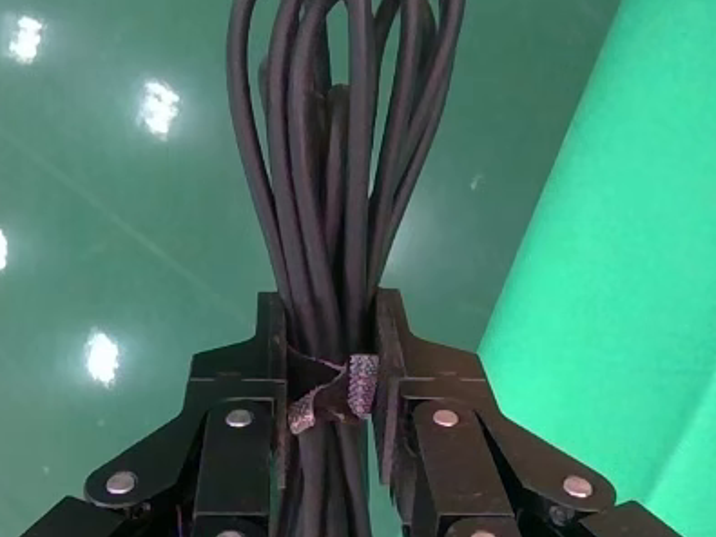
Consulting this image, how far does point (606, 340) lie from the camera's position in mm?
414

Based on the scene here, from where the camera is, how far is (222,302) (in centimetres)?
60.1

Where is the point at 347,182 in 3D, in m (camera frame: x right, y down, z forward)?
(-0.003, -0.017, 0.157)

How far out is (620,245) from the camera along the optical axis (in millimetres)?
405

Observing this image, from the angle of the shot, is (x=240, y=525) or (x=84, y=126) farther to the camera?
(x=84, y=126)

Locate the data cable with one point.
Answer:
(339,77)

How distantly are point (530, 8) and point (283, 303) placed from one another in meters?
0.32

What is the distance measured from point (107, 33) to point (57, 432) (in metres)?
0.41

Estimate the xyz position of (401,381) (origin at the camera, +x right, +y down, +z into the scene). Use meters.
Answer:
(0.007, 0.019, 0.135)

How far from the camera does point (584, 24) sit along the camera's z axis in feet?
1.34

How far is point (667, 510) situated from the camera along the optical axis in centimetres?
40.1

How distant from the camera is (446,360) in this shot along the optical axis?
0.475 feet

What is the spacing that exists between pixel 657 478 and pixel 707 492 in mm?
24

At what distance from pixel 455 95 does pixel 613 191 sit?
10.6 cm

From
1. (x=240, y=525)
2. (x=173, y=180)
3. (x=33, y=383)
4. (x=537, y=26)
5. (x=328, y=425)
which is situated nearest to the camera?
(x=240, y=525)

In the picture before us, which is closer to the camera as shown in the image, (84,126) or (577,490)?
(577,490)

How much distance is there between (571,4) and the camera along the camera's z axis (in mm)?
411

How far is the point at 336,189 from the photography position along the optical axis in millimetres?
157
